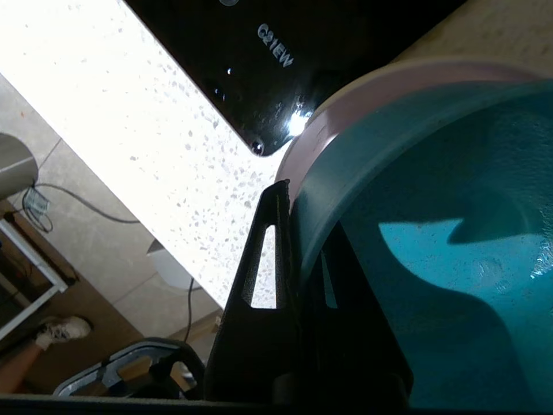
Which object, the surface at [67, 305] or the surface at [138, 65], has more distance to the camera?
The surface at [67, 305].
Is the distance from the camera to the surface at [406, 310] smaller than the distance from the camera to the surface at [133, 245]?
Yes.
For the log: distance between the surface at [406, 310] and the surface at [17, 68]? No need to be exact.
25 cm.
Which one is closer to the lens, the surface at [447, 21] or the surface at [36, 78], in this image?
The surface at [447, 21].
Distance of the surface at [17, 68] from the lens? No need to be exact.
22 cm.
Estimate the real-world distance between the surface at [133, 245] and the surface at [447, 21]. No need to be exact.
135 cm.
